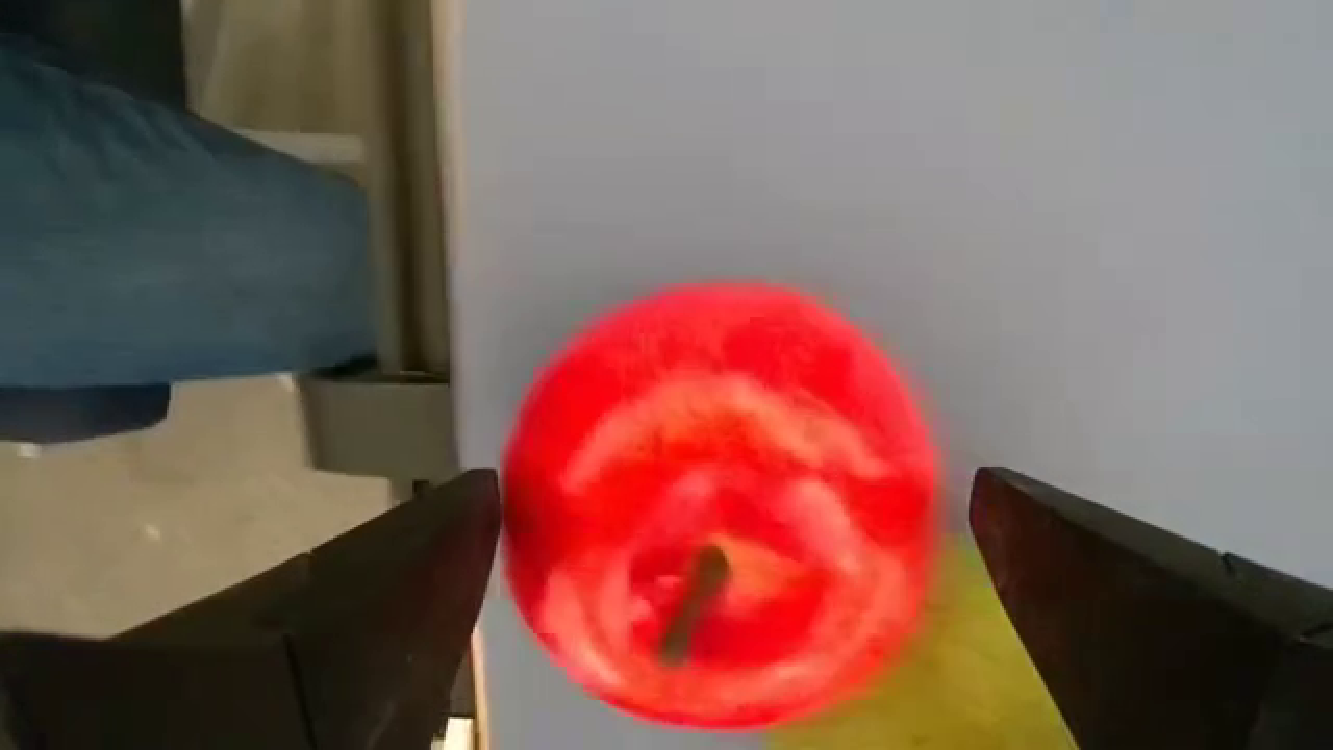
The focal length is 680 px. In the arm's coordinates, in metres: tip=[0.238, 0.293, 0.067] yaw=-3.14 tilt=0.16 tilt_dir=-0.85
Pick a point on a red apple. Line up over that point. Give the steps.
Red apple: at (709, 446)
Where the gripper would land: (734, 491)
Gap right in the image ≈ -0.003 m
Gap up in the image ≈ 0.011 m
Image right, in the arm's axes = (cos(yaw), sin(yaw)) = (cos(-3.14), sin(-3.14)) = (-1.000, -0.002)
Image up, in the arm's axes = (-sin(yaw), cos(yaw)) = (0.002, -1.000)
Move = gap right × image right + gap up × image up = -0.003 × (-1.000, -0.002) + 0.011 × (0.002, -1.000) = (0.003, -0.011) m
Target = tip + move = (0.238, 0.293) + (0.003, -0.011) = (0.241, 0.282) m
Distance to move = √(0.003² + (-0.011)²) = 0.011 m
Already lined up (within 0.02 m)? 0.011 < 0.02, so yes
